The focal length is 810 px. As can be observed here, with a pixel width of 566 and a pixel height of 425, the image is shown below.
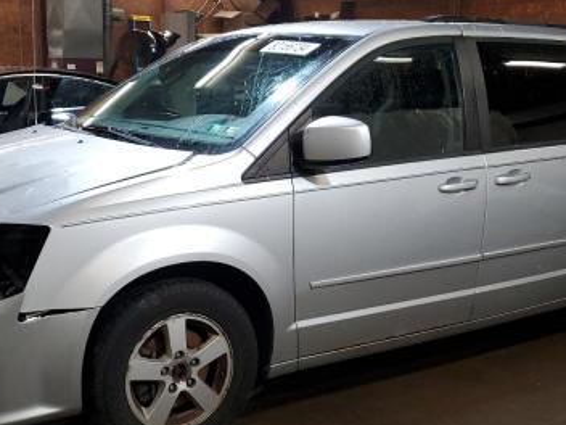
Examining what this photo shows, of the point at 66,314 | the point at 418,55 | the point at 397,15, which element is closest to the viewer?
the point at 66,314

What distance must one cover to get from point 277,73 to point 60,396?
164cm

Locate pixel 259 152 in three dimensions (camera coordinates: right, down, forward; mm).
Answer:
(-91, -233, 3173)

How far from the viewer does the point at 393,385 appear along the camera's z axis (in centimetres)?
395

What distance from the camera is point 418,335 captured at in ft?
12.4

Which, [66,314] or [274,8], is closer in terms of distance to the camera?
[66,314]

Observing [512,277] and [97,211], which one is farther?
[512,277]

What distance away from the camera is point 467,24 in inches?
156

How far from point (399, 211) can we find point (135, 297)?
1.24 metres

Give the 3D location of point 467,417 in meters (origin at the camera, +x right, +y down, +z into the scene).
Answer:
(0.83, 0.92, 3.59)

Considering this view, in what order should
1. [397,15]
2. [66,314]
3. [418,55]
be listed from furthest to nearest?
[397,15] → [418,55] → [66,314]

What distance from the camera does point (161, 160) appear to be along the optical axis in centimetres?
313

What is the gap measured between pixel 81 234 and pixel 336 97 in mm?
1252

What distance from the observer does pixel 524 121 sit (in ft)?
13.3

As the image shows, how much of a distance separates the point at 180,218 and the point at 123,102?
134 cm

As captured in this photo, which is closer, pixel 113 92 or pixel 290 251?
pixel 290 251

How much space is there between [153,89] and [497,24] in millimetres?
1751

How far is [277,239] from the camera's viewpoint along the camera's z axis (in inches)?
125

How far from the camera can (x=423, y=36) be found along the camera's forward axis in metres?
3.76

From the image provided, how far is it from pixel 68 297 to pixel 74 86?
7.10 metres

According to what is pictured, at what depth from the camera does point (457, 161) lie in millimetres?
3727

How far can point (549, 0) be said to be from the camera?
42.1 ft

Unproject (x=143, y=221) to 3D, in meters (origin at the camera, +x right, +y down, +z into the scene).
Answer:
(-0.50, 0.03, 2.90)
